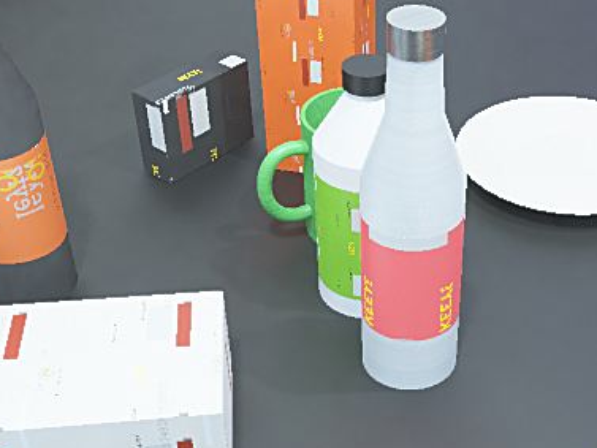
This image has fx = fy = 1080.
Prompt: What's the camera depth reading for the surface at (333, 81)?
Response: about 814 mm

Prompt: Quick one: depth of the box at (311, 0)?
Response: about 782 mm

Prompt: From this vantage point, how far off is the surface at (287, 49)?
Response: about 809 mm

Prompt: Does the surface at (298, 266) or the surface at (3, 404) sit farther from the camera?
Response: the surface at (298, 266)

Prompt: nearer the camera? the surface at (433, 276) or the surface at (319, 0)
Response: the surface at (433, 276)

Prompt: Give me the range from the camera to the surface at (347, 377).
Response: about 674 mm

